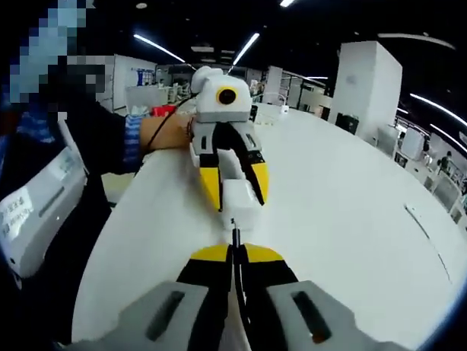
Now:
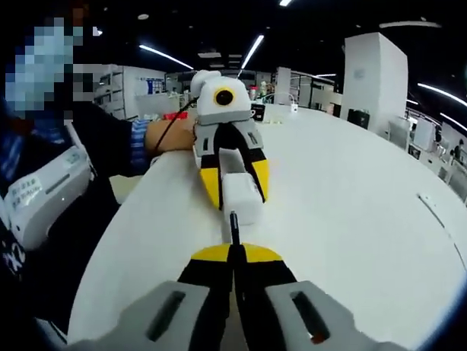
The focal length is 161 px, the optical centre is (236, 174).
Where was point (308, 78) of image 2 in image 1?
[299, 79]
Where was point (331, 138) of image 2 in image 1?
[322, 144]
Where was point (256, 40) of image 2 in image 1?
[251, 38]
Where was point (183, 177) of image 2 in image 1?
[177, 176]
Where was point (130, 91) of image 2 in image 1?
[120, 81]
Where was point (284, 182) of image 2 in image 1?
[280, 188]
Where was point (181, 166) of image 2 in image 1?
[174, 165]
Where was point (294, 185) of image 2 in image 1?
[290, 192]
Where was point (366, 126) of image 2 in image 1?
[353, 131]
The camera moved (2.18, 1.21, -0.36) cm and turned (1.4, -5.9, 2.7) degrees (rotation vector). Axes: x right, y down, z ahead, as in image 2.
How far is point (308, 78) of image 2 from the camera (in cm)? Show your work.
Match in image 1: (299, 79)
Lens distortion: too large to triangulate
Depth by eye ≈ 529.4 cm
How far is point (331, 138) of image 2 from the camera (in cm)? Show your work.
Match in image 1: (322, 144)
Lens distortion: too large to triangulate
Depth by eye ≈ 50.2 cm
